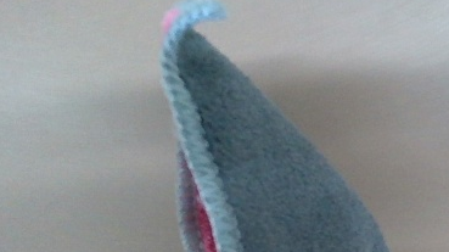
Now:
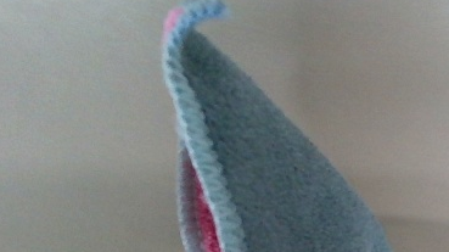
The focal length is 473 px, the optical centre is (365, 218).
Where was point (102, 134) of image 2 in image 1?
out of view
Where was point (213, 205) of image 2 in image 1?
moved
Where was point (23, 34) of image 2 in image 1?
out of view
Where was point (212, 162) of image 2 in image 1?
moved
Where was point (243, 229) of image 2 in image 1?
moved
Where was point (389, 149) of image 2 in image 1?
[69, 236]
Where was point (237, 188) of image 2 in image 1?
moved
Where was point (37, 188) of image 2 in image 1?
out of view
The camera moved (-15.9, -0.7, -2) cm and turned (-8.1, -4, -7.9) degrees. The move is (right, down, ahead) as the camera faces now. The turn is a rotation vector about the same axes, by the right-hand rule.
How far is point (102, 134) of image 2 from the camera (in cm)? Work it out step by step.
In image 1: out of view, so can't triangulate
Depth ≈ 31.0 cm
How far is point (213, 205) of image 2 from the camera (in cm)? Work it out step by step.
In image 1: it moved, so can't triangulate
Depth ≈ 10.8 cm
